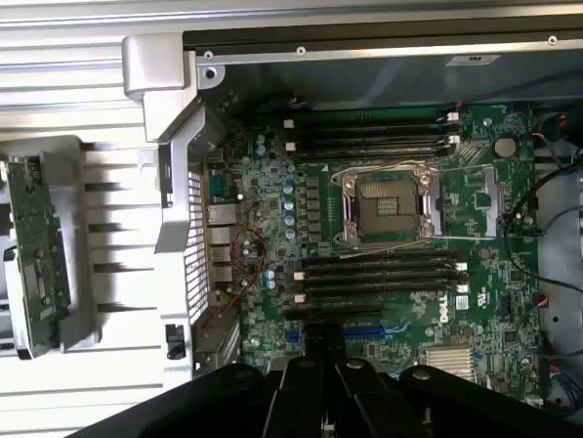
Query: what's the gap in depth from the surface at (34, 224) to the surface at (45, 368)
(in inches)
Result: 2.5 inches
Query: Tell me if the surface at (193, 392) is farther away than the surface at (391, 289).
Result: no
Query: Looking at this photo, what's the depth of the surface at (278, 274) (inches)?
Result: 14.2 inches
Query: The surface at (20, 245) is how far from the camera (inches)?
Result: 11.7 inches
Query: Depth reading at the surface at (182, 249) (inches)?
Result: 8.2 inches
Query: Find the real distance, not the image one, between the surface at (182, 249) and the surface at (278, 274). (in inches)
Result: 6.4 inches
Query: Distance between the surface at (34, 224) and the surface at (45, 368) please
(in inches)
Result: 6.3 inches
